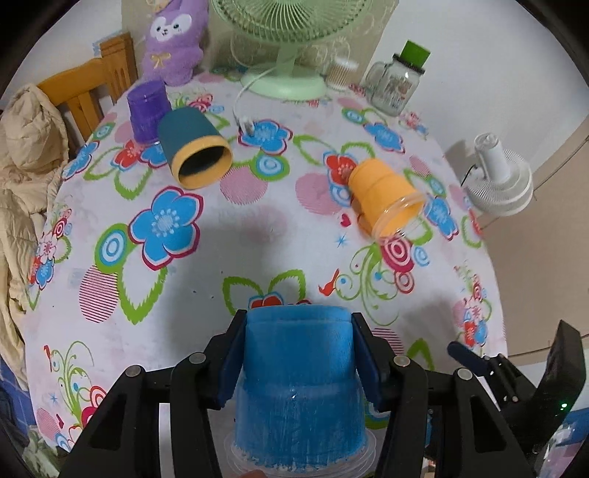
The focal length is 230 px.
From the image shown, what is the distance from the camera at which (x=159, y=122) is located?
7.91 inches

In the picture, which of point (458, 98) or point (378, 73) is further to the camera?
point (458, 98)

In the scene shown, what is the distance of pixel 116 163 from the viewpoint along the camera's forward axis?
0.214 m

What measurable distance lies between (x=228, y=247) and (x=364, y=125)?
1.055 feet

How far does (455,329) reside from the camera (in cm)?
22.5

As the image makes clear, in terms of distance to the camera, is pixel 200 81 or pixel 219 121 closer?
pixel 219 121

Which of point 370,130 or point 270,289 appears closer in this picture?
point 270,289

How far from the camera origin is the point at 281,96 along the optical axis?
32.3cm

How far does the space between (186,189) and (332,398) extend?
23.7cm

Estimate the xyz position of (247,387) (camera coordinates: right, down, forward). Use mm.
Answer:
(-22, 59, 88)

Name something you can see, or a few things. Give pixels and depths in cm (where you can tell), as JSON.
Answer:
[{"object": "upside-down purple cup", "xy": [147, 110], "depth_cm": 18.9}, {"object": "green fan", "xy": [284, 79], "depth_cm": 32.4}, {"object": "orange cup", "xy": [386, 199], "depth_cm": 20.0}, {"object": "blue cup", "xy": [299, 382], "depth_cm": 8.2}, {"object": "glass jar", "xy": [395, 83]}, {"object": "purple plush", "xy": [173, 40]}]

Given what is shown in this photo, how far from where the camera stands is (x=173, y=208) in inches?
8.21

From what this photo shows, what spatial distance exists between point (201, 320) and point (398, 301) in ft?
0.640

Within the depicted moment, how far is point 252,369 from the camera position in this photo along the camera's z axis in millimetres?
90

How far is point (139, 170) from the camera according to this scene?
217 mm

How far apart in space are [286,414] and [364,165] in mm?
236

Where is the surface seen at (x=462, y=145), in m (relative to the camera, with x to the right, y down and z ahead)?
(0.619, -0.415, 0.602)

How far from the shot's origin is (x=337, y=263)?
0.733 feet
